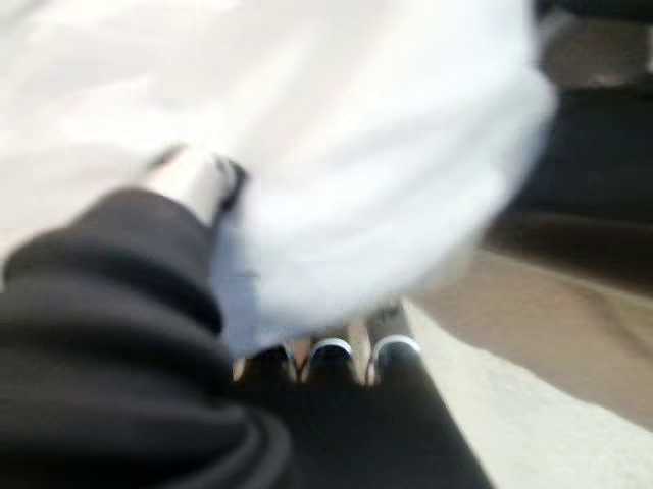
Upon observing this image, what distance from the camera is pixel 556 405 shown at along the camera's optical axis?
255mm

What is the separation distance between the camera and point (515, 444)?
0.256 metres

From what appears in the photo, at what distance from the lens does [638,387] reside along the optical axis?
9.34 inches

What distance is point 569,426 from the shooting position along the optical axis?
25.4 centimetres

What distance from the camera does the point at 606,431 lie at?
0.826ft

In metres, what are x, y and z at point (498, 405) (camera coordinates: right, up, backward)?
(0.170, -0.137, -0.258)

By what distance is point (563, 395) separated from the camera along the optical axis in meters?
0.255

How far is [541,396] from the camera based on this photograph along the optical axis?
0.842ft

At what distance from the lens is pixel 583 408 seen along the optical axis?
25.4 centimetres

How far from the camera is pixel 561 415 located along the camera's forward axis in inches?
10.04
